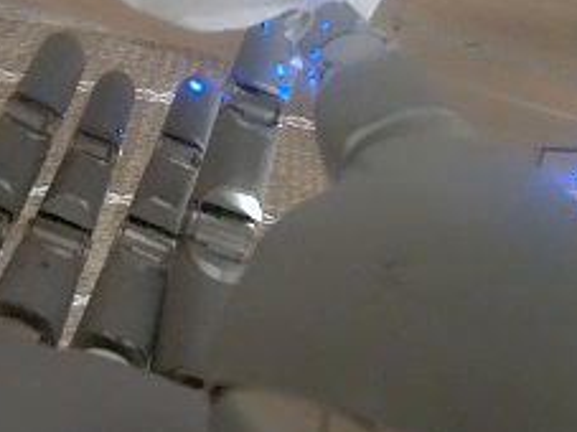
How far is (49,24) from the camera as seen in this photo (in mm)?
528

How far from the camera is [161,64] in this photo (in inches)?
22.81

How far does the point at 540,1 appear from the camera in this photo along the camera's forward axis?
31.8 centimetres

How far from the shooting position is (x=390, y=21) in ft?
1.23

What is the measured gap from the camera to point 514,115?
554 millimetres

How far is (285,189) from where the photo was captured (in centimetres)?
65.3
